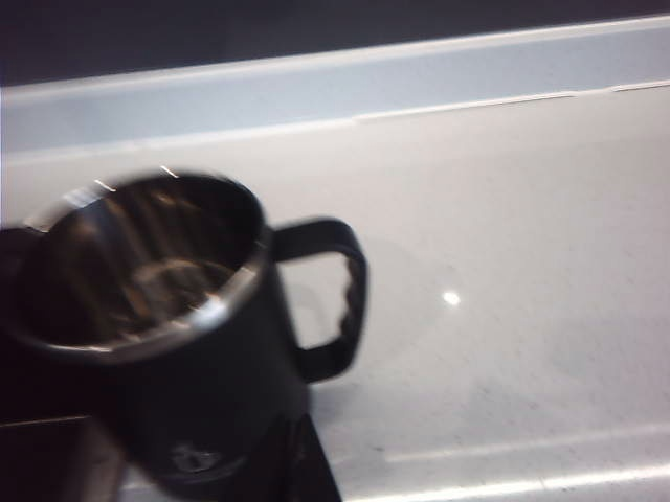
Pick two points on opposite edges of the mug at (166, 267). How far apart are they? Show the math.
Actual size ≈ 12.5 cm
Edge pixels: (90, 190), (307, 410)
Size in pixels = √((307 - 90)² + (410 - 190)²) = 309 px
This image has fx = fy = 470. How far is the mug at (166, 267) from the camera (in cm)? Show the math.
Depth = focal length · actual size / size in pixels = 470 · 12.5 / 309 = 19.0 cm
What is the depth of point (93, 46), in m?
0.388
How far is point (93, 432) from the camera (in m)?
0.223
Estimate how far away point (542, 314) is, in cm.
25.5
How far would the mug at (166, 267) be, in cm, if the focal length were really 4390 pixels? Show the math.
Depth = focal length · actual size / size in pixels = 4390 · 12.5 / 309 = 177.6 cm
